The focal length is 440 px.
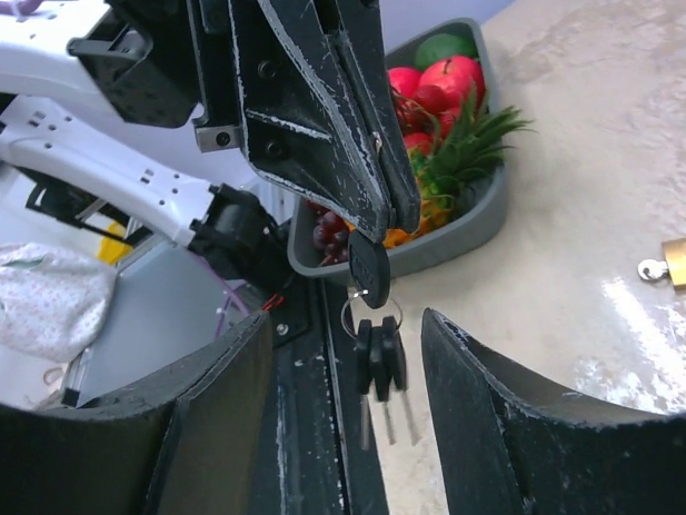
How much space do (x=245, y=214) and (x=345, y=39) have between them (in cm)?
36.0

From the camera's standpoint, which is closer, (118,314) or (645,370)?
(645,370)

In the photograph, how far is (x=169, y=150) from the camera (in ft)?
2.437

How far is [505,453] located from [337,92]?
108 mm

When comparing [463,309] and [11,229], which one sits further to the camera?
[11,229]

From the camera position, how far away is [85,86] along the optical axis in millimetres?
286

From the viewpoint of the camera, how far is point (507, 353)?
14.03 inches

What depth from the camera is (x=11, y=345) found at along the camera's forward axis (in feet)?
2.543

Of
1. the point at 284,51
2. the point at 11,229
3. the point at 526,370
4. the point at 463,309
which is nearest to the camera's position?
the point at 526,370

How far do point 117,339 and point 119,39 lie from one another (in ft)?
2.117

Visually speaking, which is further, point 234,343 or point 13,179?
point 13,179

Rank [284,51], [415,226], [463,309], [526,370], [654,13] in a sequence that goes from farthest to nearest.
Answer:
[654,13]
[463,309]
[284,51]
[415,226]
[526,370]

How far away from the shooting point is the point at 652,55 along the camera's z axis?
0.426m

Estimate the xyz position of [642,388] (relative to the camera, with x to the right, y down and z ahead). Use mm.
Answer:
(202, 89, 288)

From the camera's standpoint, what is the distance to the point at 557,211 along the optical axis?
39.7 centimetres

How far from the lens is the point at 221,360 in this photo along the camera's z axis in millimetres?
96

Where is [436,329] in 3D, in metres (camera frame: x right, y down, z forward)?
(0.026, 0.020, 0.121)

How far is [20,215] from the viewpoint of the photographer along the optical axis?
250.2 centimetres

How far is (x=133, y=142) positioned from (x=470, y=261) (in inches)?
23.11

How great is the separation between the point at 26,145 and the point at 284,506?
405mm

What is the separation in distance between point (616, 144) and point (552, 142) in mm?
61

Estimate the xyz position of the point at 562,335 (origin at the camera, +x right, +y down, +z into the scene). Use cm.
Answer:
(17.2, 6.1, 33.8)

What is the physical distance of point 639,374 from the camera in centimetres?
29.3
